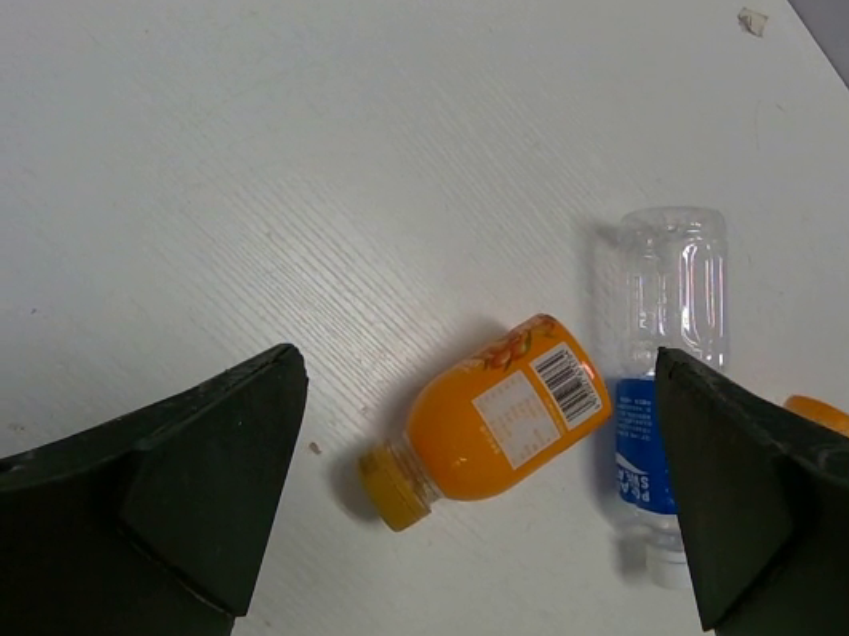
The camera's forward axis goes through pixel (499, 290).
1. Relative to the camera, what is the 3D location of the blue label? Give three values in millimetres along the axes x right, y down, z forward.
(77, 103, 332)
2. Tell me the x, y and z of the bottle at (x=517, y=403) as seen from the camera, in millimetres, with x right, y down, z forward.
(8, 50, 278)
